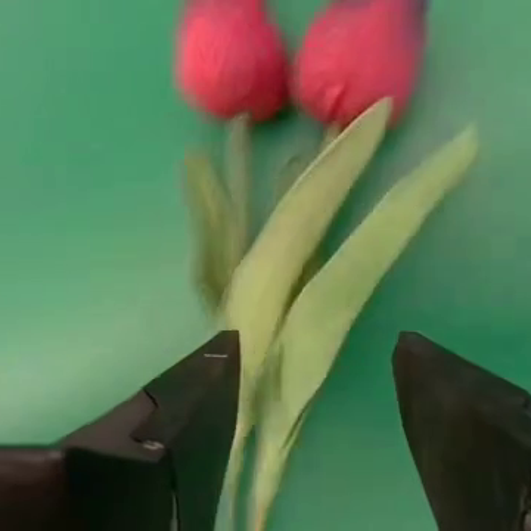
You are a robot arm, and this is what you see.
<question>distance camera the red tulip at column 230, row 44
Options: 14 centimeters | 5 centimeters | 3 centimeters | 8 centimeters</question>
<answer>14 centimeters</answer>
<question>How far left/right must the TCP travel to sit in line with the red tulip at column 230, row 44? Roughly is fine.</question>
<answer>2 centimeters left.</answer>
<question>Check the wrist cam and decide if the hand goes up or down to aim at the red tulip at column 230, row 44.
Options: up | down</question>
<answer>up</answer>
